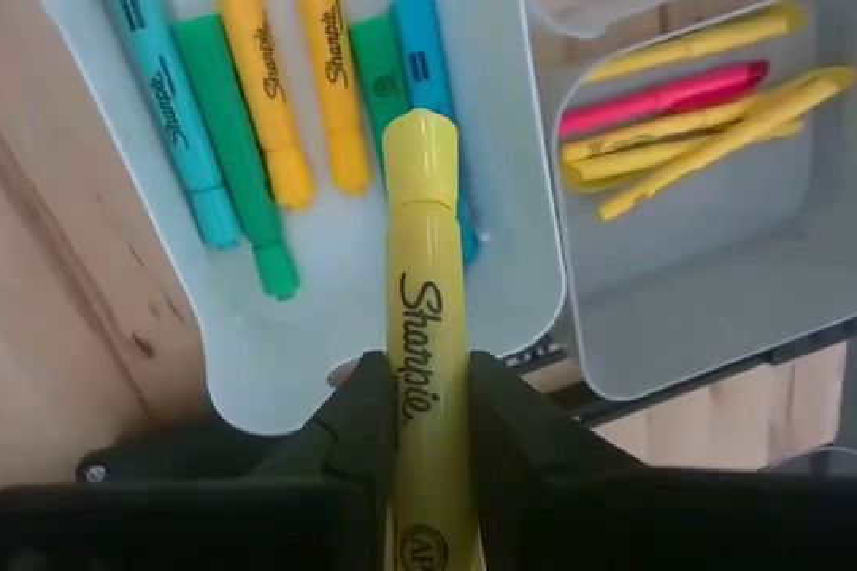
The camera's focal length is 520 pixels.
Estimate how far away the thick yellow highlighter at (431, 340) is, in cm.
10.0
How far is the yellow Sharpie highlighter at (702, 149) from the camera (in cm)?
24.2
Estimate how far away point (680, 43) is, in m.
0.237
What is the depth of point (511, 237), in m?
0.214
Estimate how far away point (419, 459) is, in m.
0.086
